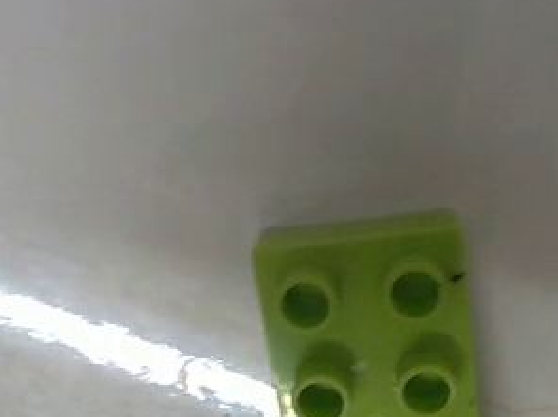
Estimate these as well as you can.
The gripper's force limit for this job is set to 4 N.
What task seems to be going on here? The camera seems to be viewing an item on a pale surface, perhaps to pick it up, but the task isn't clear.
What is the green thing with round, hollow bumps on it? It looks like a toy building brick.
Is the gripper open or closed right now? Can't tell, no gripper visible
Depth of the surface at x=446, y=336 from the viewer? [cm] 11.2 cm
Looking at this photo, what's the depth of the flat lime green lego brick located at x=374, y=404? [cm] 11.6 cm
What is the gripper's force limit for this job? The gripper's force limit is 4 N.
